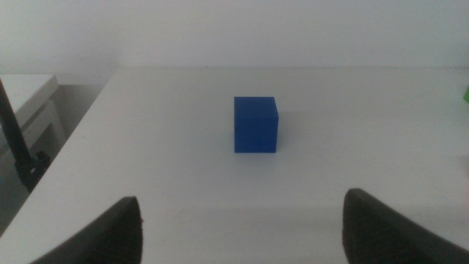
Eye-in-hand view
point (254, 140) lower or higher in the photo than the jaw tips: higher
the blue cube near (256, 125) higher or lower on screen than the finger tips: higher
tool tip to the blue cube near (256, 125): 25.6 cm
